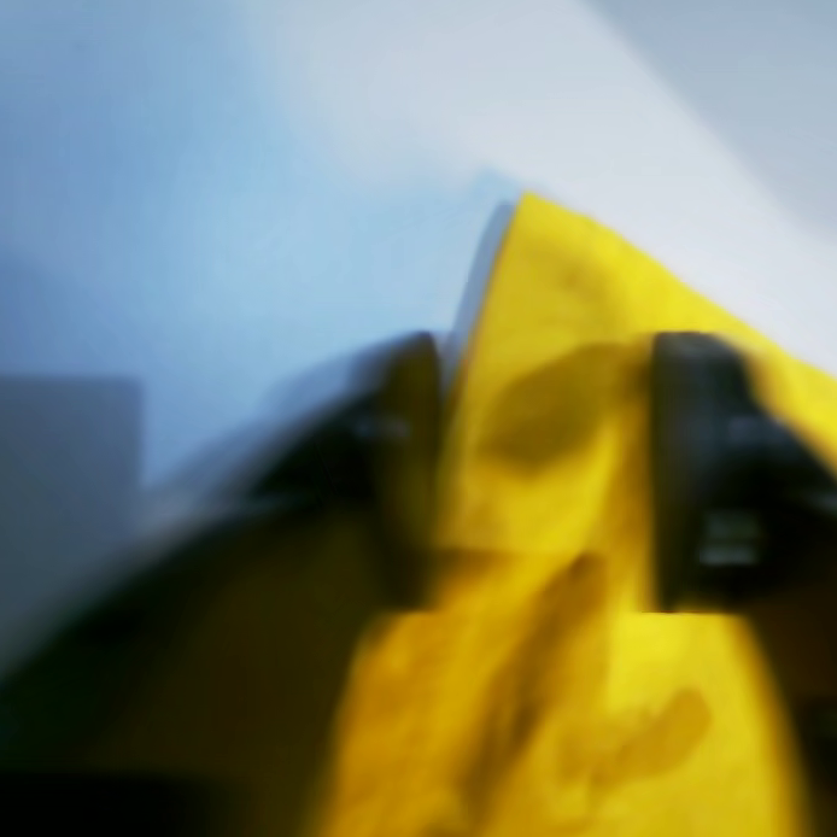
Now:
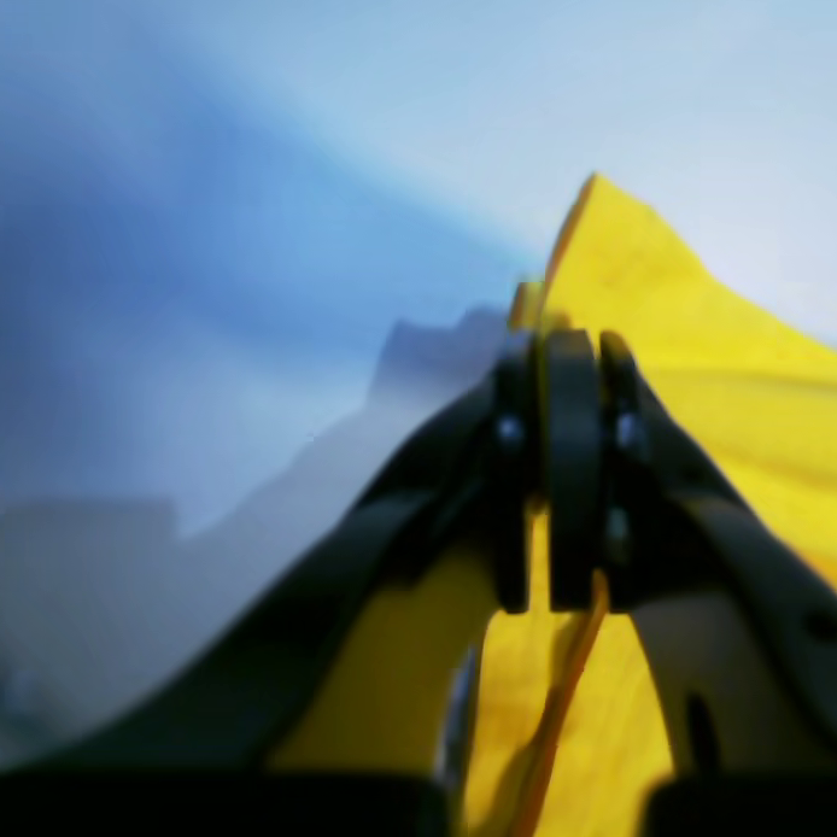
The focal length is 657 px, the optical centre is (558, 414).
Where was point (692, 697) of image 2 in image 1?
on the gripper
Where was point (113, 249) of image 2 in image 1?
out of view
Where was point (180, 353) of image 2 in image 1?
out of view
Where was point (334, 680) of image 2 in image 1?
on the gripper
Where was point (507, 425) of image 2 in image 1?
on the gripper
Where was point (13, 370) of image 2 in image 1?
out of view
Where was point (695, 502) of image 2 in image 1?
on the gripper
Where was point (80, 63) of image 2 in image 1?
out of view
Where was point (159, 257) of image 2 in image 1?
out of view
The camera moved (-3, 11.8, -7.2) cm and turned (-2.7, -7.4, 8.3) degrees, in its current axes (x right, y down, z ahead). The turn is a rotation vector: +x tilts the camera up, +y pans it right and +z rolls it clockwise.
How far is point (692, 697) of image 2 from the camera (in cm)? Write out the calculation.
In image 1: it moves with the camera, so can't triangulate
Estimated depth: about 8.1 cm
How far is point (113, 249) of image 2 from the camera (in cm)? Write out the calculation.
In image 1: out of view, so can't triangulate
Estimated depth: about 17.6 cm
